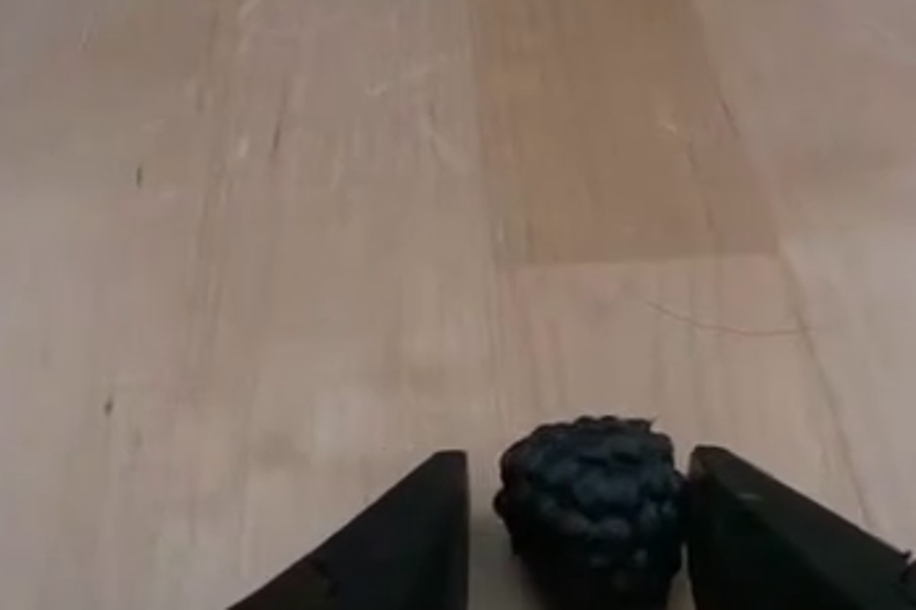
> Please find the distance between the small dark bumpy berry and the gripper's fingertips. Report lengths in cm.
Right now, the small dark bumpy berry is 1.3 centimetres from the gripper tips.
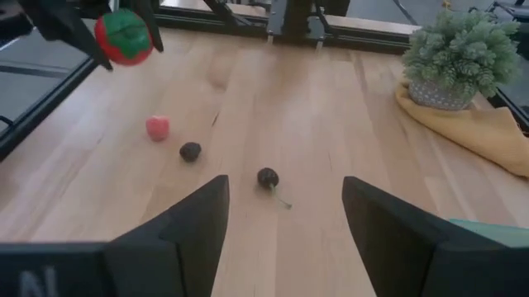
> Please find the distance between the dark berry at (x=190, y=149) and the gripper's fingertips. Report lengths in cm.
Right now, the dark berry at (x=190, y=149) is 24.0 centimetres from the gripper tips.
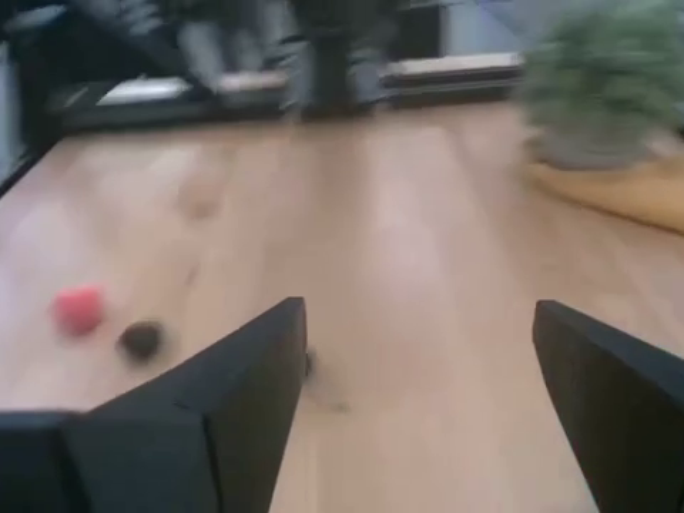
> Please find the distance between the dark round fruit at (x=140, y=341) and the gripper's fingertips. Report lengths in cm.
Right now, the dark round fruit at (x=140, y=341) is 23.9 centimetres from the gripper tips.
